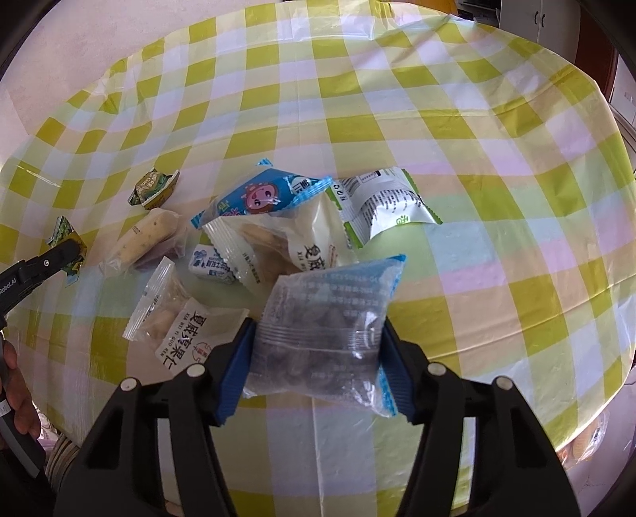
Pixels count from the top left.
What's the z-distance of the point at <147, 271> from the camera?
approx. 16.7 centimetres

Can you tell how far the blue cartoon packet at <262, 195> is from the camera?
approx. 13.3 centimetres

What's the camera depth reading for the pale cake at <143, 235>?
approx. 15.1 centimetres

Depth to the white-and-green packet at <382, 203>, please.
approx. 14.4 centimetres

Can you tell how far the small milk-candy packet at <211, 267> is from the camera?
approx. 14.7 centimetres

